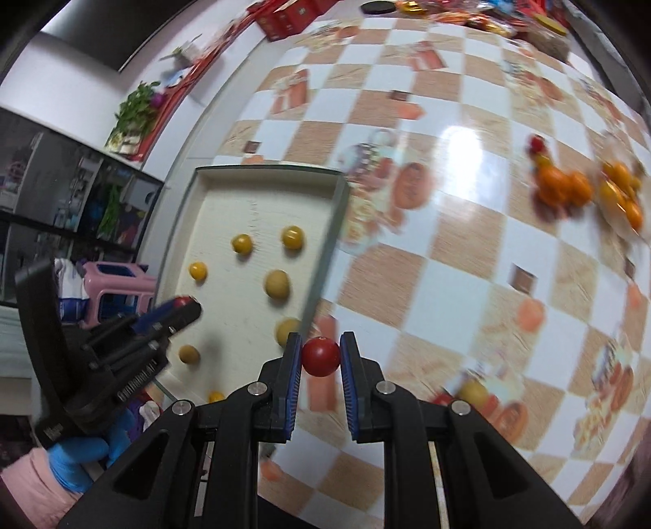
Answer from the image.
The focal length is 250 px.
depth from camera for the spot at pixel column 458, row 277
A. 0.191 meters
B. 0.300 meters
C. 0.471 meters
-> A
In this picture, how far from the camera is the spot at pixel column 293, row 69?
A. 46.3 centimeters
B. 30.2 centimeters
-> B
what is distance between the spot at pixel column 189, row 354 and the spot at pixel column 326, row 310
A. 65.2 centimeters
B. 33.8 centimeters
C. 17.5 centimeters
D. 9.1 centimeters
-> C
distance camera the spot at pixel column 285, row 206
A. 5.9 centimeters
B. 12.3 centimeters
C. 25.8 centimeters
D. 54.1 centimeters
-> C
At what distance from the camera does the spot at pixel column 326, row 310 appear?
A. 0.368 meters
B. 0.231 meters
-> B
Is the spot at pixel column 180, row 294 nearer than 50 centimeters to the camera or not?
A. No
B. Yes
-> B
